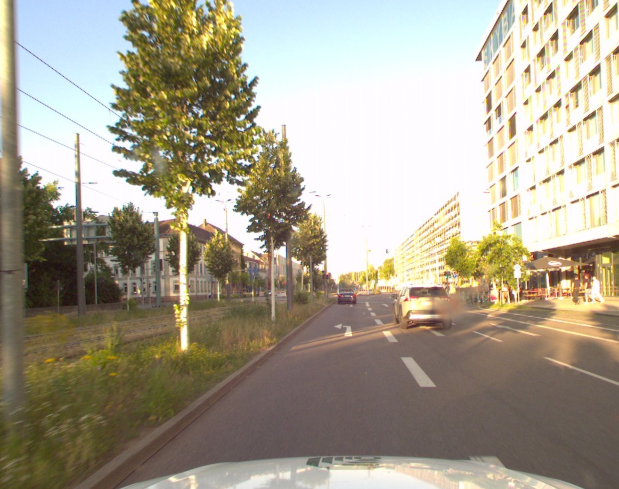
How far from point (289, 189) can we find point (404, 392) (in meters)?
12.8

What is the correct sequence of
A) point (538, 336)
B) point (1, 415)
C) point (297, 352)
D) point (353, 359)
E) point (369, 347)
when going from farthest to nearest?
1. point (538, 336)
2. point (369, 347)
3. point (297, 352)
4. point (353, 359)
5. point (1, 415)

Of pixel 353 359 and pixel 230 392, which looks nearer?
pixel 230 392

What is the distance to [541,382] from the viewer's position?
6854 millimetres

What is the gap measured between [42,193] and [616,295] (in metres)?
36.5

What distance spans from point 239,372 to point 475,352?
226 inches

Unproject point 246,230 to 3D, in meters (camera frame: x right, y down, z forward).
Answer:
(-2.51, -0.52, 18.72)

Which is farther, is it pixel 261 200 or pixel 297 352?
pixel 261 200

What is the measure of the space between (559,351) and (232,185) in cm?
825

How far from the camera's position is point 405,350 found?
10.9 m

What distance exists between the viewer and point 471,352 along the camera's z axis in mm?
10237

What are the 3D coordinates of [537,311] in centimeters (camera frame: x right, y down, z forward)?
(1307, 380, 2519)

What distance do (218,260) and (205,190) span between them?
40885 millimetres

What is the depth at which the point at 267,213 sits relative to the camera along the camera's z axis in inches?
724

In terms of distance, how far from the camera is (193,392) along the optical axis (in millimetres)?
6132

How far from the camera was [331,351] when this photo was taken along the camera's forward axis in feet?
35.4

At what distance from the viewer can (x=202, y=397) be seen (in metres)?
5.88

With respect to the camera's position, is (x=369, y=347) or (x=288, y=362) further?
(x=369, y=347)

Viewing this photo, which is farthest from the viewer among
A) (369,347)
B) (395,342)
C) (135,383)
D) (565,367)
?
(395,342)

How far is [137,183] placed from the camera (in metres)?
9.36

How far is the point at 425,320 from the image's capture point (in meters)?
15.1

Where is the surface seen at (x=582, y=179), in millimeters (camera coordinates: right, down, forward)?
(21051, -4941, 34403)

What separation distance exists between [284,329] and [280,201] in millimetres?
6224
